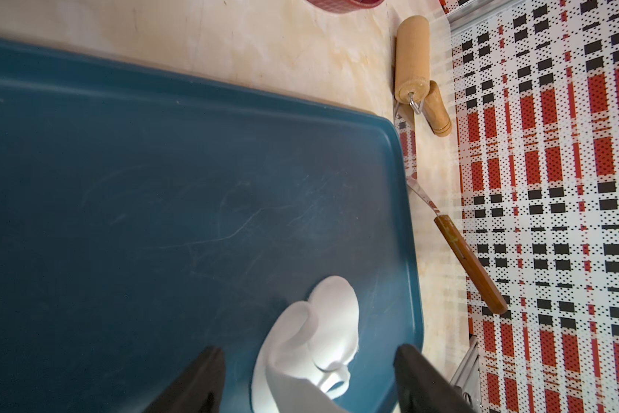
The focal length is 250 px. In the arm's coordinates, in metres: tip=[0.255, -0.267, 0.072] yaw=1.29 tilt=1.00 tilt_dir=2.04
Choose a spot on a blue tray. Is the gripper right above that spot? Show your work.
Blue tray: pixel (161, 202)
Spot straight below the gripper: (231, 332)
Gap right in the picture ≈ -0.038 m
Gap up in the picture ≈ 0.059 m
Picture right, in the arm's axes = (cos(yaw), sin(yaw)) = (cos(1.29), sin(1.29)) = (0.277, 0.961)
Picture up, in the arm's axes = (-sin(yaw), cos(yaw)) = (-0.961, 0.277)
Move = gap right × picture right + gap up × picture up = -0.038 × (0.277, 0.961) + 0.059 × (-0.961, 0.277) = (-0.067, -0.020) m
Goal = tip + move = (0.255, -0.267) + (-0.067, -0.020) = (0.188, -0.287) m
Length of the move = √((-0.067)² + (-0.020)²) = 0.070 m
Lined up (within 0.02 m)? 0.070 ≥ 0.02, so no
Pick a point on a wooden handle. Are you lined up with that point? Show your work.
Wooden handle: pixel (492, 296)
Spot straight below the gripper: (231, 332)
Gap right in the picture ≈ 0.252 m
Gap up in the picture ≈ -0.002 m
Picture right, in the arm's axes = (cos(yaw), sin(yaw)) = (cos(1.29), sin(1.29)) = (0.277, 0.961)
Picture up, in the arm's axes = (-sin(yaw), cos(yaw)) = (-0.961, 0.277)
Move = gap right × picture right + gap up × picture up = 0.252 × (0.277, 0.961) + (-0.002) × (-0.961, 0.277) = (0.072, 0.242) m
Goal = tip + move = (0.255, -0.267) + (0.072, 0.242) = (0.327, -0.025) m
Length of the move = √(0.072² + 0.242²) = 0.252 m
Lined up (within 0.02 m)? 0.252 ≥ 0.02, so no
